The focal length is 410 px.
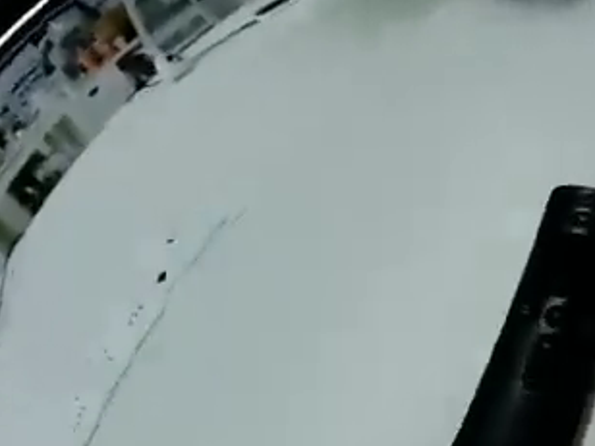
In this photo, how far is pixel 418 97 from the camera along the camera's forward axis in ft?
0.880

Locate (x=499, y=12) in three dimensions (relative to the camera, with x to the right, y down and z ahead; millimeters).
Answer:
(168, -208, 313)

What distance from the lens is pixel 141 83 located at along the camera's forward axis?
7.098ft

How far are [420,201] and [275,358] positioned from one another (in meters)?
0.107

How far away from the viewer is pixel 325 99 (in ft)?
1.070

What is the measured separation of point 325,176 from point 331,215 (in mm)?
36

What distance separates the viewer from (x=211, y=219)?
0.962 feet

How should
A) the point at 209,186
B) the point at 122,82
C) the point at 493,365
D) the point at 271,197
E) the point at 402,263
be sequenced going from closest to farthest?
the point at 493,365 < the point at 402,263 < the point at 271,197 < the point at 209,186 < the point at 122,82

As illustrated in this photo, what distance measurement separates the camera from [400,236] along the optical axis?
19.5 centimetres

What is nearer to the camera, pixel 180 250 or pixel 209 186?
pixel 180 250

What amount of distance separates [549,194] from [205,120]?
0.357 meters

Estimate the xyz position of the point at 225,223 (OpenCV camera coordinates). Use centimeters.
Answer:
(-5.0, -0.1, 28.1)

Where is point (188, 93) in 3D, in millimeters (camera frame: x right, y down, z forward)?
(-160, -184, 547)

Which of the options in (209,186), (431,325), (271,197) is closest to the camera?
(431,325)

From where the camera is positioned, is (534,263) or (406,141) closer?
(534,263)

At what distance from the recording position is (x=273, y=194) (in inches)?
10.73

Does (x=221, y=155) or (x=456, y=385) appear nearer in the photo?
(x=456, y=385)

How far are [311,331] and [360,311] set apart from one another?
25 mm

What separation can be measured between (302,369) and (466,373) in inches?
2.91

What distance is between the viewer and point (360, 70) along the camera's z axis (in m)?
0.335

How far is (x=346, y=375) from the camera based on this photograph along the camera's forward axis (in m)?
0.163

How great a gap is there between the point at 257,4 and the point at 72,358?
73.9cm

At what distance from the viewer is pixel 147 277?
0.966 ft
